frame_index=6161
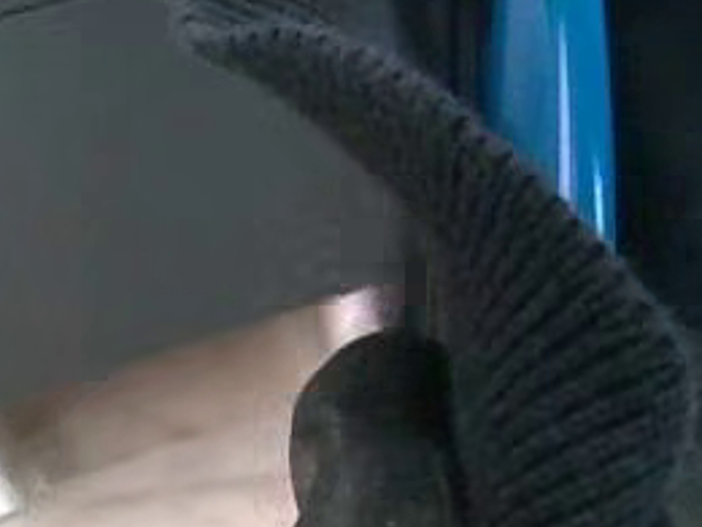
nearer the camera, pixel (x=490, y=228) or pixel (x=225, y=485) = pixel (x=490, y=228)
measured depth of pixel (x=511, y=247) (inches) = 2.4
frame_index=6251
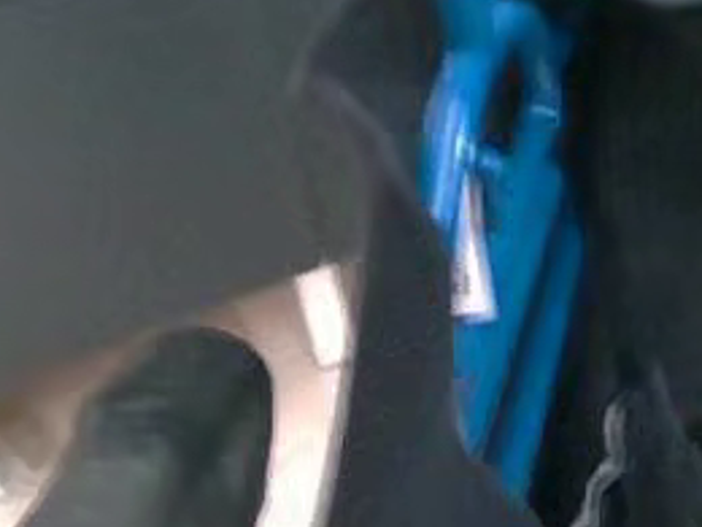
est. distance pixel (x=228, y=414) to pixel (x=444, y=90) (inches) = 2.0
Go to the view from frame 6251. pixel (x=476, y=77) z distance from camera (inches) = 4.9
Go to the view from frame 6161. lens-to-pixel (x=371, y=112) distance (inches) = 2.6
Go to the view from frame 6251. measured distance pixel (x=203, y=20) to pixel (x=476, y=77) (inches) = 21.8
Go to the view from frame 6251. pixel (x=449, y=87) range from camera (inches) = 4.8
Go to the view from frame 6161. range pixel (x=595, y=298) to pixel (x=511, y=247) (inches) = 0.2
